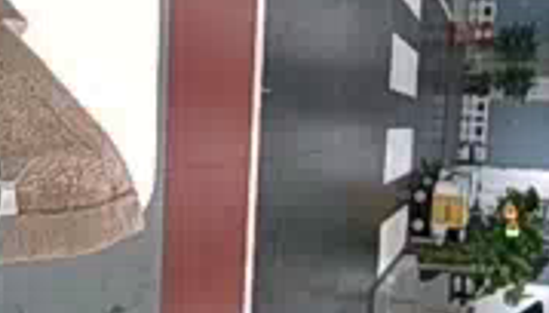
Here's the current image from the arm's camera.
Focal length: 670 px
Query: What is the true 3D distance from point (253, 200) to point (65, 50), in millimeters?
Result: My estimate is 2824 mm.
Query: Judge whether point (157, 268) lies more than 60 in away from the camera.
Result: yep
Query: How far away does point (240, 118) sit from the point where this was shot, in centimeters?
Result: It's roughly 300.9 cm from the lens.
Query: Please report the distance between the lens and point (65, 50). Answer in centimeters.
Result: I'd say 43.4 cm.
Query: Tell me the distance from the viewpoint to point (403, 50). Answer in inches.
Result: It's 282.4 in away.
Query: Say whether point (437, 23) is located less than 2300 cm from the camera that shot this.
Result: yep
